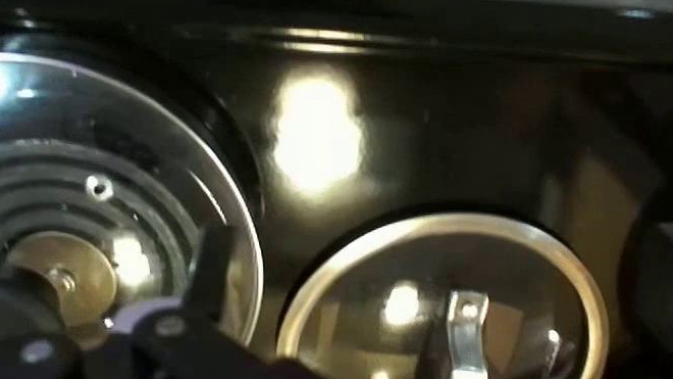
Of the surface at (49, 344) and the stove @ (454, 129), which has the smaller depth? Going with the surface at (49, 344).
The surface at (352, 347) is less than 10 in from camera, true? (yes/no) No.
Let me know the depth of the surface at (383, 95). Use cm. 34.7 cm from the camera.
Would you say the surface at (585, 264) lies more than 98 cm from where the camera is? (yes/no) No.
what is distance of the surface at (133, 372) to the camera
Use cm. Its depth is about 11.1 cm.
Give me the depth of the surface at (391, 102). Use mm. The camera is 349 mm from the surface at (391, 102).
